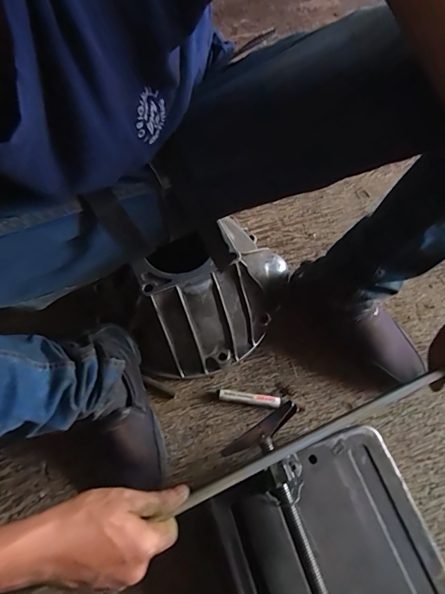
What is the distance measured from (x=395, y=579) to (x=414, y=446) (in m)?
0.197

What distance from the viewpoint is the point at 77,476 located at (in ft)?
1.889

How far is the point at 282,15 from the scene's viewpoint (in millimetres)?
1188

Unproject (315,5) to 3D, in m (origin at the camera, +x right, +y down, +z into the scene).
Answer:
(0.293, -0.923, 1.221)

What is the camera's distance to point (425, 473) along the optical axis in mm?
594

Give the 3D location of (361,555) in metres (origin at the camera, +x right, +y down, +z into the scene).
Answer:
(0.172, 0.320, 0.488)

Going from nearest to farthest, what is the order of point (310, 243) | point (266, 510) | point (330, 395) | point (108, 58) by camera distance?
point (108, 58)
point (266, 510)
point (330, 395)
point (310, 243)

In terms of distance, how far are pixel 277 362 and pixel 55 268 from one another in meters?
0.420

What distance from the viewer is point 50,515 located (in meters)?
0.318

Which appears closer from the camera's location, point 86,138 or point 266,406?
point 86,138

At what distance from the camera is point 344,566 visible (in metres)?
0.483

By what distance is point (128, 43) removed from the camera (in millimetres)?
218

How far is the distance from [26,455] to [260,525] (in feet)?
1.194

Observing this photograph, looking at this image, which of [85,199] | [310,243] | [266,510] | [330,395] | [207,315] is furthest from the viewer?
[310,243]

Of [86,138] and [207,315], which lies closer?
[86,138]

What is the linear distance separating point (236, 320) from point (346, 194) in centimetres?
43.3

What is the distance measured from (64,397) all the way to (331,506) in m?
0.366

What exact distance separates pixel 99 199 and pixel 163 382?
39.6cm

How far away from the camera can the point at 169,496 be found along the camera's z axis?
1.231 ft

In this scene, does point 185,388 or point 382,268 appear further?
point 185,388

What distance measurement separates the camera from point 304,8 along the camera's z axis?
121.2cm

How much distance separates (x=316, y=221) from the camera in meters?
0.813

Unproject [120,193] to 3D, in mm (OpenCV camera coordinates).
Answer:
(-91, -91, 347)
